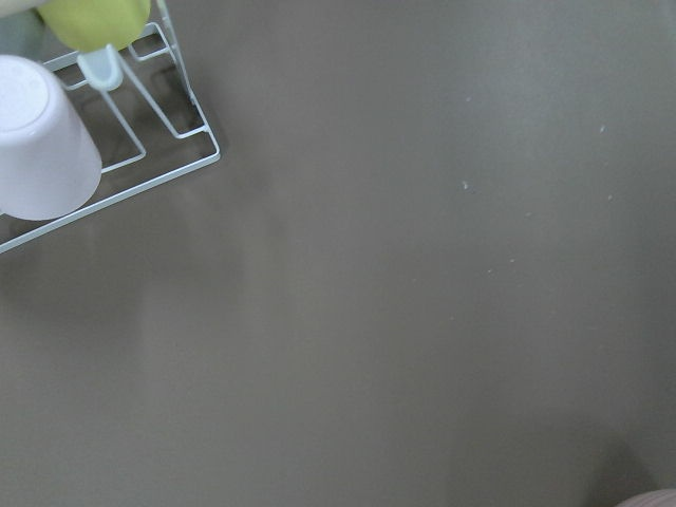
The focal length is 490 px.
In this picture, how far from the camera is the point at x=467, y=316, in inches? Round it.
~18 inches

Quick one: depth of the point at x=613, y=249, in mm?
~489 millimeters

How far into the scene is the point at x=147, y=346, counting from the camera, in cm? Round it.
~40 centimeters

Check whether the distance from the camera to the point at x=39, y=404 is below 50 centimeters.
yep

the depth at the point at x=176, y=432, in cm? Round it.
~40 centimeters

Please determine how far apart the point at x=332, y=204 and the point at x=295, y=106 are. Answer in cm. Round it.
~10 centimeters

